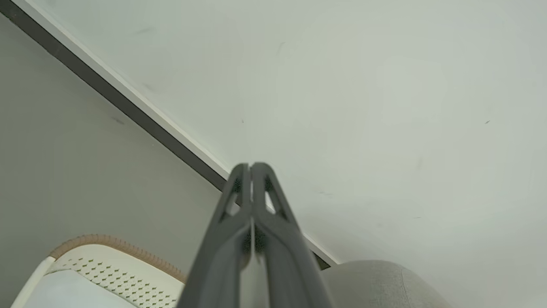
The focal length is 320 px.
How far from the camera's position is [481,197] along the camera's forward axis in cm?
82.0

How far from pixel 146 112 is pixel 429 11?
1.952 feet

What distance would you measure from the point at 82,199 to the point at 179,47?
34.2 centimetres

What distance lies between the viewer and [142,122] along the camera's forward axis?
2.390 ft

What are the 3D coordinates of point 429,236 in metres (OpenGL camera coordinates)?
(0.428, -0.228, -0.917)

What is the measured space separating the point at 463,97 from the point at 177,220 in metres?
0.645

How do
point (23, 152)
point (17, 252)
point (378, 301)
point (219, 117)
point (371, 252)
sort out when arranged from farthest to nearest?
point (371, 252), point (219, 117), point (378, 301), point (23, 152), point (17, 252)

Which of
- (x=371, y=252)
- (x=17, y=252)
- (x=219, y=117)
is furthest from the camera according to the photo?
(x=371, y=252)

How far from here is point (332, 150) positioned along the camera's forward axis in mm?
756

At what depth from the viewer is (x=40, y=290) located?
363 millimetres

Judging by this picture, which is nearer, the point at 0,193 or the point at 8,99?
the point at 0,193

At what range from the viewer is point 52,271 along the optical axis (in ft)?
1.239

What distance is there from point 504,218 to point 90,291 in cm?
95.1

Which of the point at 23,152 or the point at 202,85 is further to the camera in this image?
the point at 202,85

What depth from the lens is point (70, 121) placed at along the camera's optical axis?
59.2cm

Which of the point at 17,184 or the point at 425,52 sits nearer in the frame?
the point at 17,184

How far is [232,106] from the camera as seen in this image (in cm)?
69.8

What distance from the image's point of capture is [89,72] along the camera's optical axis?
0.651 m

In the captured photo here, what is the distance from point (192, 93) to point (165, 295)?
0.409m

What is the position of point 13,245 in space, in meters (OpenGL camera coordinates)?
(-0.376, -0.134, -0.421)

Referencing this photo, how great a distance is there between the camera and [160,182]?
0.705 metres

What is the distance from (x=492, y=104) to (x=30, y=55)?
3.088 ft

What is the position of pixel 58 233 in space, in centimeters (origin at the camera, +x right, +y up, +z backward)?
(-34.6, -12.9, -48.0)
